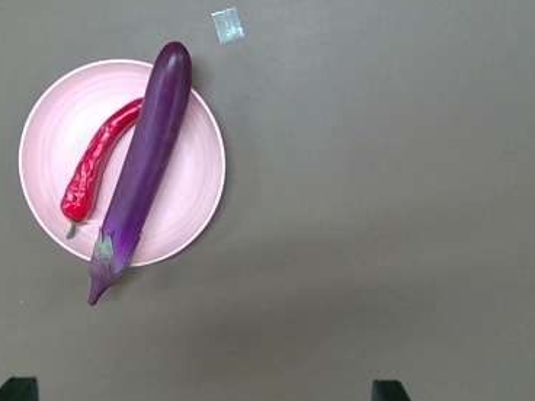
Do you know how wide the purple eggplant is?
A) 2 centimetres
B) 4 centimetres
B
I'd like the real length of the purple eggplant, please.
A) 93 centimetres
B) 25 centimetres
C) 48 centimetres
B
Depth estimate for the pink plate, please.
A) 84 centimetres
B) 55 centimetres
B
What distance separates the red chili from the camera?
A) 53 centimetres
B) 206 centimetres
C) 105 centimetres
A
